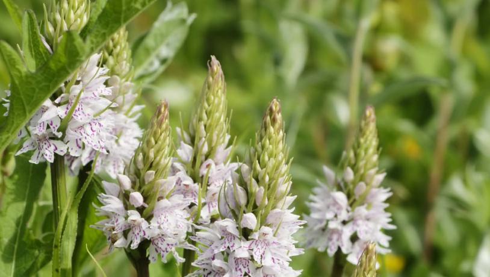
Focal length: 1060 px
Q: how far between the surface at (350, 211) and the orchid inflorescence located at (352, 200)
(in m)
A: 0.007m
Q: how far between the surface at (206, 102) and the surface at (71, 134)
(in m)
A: 0.049m
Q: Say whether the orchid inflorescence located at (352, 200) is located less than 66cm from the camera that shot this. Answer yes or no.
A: yes
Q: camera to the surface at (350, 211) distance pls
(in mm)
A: 422mm
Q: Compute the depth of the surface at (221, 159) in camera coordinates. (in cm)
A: 38.0cm
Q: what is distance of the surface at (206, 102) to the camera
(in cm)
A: 37.8cm
